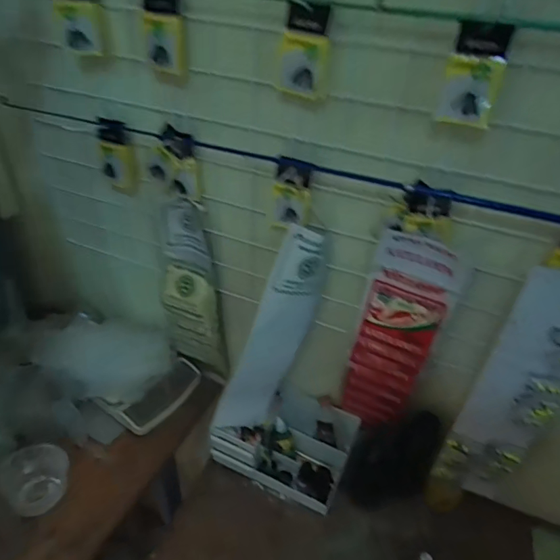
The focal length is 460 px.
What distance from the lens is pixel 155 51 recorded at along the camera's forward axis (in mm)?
556

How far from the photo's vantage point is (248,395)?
2.585 ft

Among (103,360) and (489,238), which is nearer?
(489,238)

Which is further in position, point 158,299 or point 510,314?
point 158,299

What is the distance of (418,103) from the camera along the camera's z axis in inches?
18.62

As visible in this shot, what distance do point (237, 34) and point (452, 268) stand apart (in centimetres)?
37.4

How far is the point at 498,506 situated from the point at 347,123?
0.687 metres

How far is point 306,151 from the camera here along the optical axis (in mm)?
576

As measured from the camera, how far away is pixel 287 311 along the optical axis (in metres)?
0.685

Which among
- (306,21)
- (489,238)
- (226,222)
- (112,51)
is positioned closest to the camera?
(306,21)

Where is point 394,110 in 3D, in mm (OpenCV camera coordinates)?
(122, -180, 492)

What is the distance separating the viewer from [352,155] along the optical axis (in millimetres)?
548

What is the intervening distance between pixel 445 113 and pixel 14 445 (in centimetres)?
79.2

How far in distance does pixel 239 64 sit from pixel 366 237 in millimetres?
263

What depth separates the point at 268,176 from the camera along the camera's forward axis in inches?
24.14

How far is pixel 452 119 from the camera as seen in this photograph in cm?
46.3

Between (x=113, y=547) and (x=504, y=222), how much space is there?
1.152 m

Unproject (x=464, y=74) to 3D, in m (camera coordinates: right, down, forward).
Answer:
(0.178, -0.197, 0.445)

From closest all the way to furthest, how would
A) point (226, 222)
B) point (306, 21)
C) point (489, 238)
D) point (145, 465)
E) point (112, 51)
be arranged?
1. point (306, 21)
2. point (489, 238)
3. point (112, 51)
4. point (226, 222)
5. point (145, 465)

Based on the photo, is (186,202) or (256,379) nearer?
(186,202)

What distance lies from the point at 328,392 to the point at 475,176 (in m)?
0.472

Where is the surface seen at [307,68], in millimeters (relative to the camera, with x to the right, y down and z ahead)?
(30, -230, 503)

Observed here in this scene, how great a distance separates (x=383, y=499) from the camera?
0.832 meters
